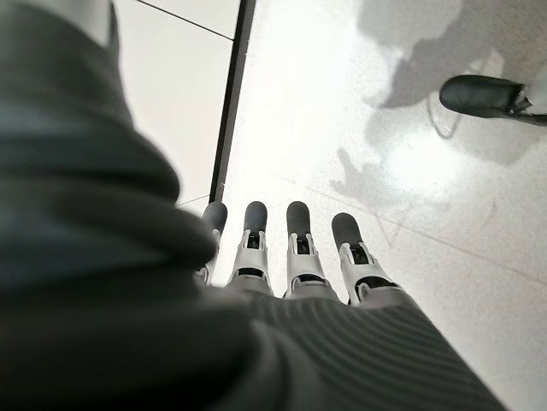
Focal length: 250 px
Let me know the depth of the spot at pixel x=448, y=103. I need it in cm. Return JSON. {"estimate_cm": 42.9}
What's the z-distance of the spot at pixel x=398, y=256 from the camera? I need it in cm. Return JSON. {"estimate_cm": 53.6}
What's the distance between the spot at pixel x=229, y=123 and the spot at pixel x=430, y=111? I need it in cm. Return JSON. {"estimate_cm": 39.8}
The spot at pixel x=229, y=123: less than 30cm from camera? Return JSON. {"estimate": false}
